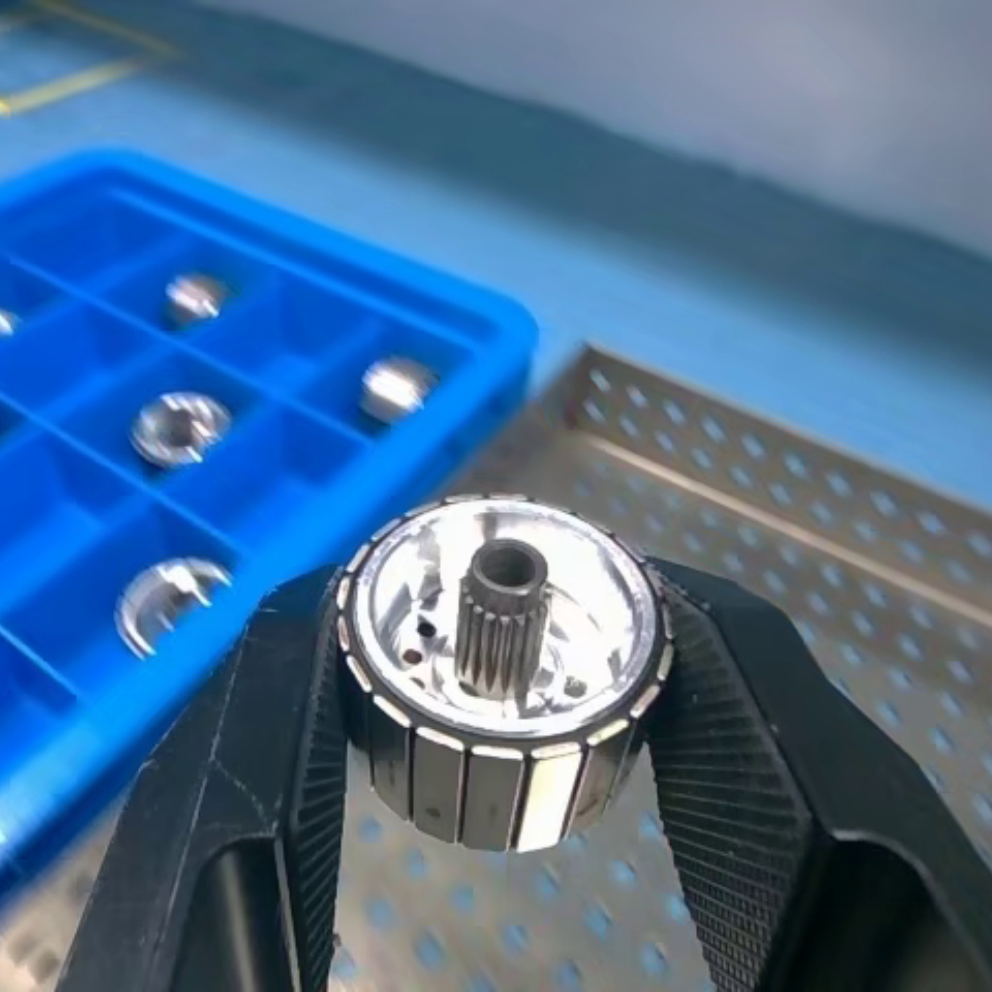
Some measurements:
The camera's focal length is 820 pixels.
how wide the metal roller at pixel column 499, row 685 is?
1.2 inches

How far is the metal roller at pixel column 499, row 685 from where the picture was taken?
3.1 inches

